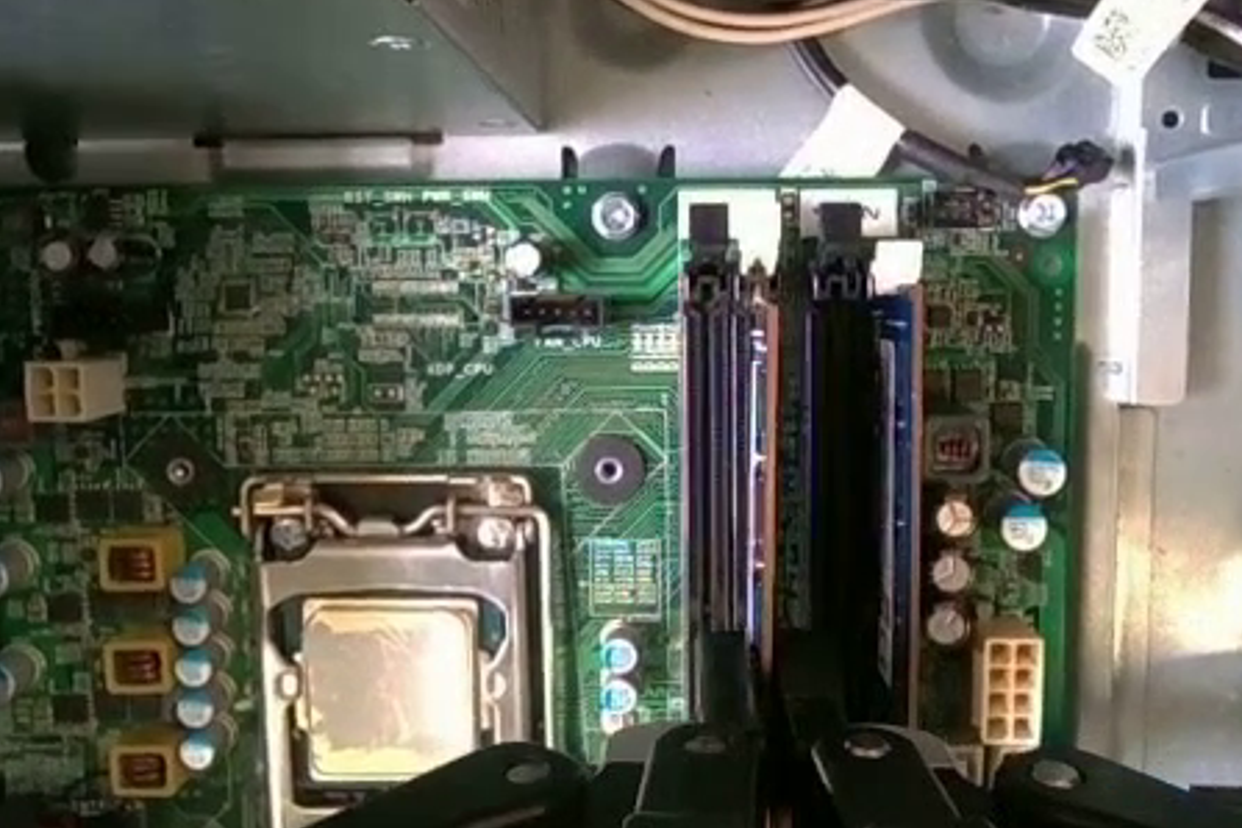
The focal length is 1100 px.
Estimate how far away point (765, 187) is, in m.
0.18
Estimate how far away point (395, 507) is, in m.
0.19
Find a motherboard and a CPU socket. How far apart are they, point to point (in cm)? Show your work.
Motherboard: pixel (218, 507), depth ~ 19.1 cm
CPU socket: pixel (404, 584), depth ~ 18.8 cm
Difference in the image plane ~ 3.6 cm
Depth difference = 19.1 - 18.8 = 0.3 cm
Total distance = sqrt(difference in the image plane**2 + depth difference**2) = sqrt(3.6**2 + 0.3**2) = 3.6 cm
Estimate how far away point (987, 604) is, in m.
0.18
